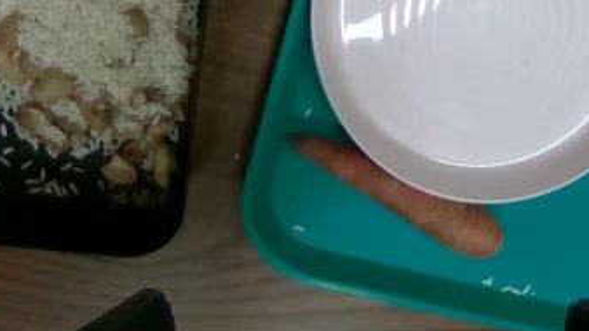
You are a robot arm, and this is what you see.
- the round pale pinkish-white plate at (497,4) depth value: 27.2 cm
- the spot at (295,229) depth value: 30.9 cm
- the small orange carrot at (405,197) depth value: 28.3 cm
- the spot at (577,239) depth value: 31.1 cm
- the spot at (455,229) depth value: 28.4 cm
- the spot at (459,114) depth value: 28.8 cm
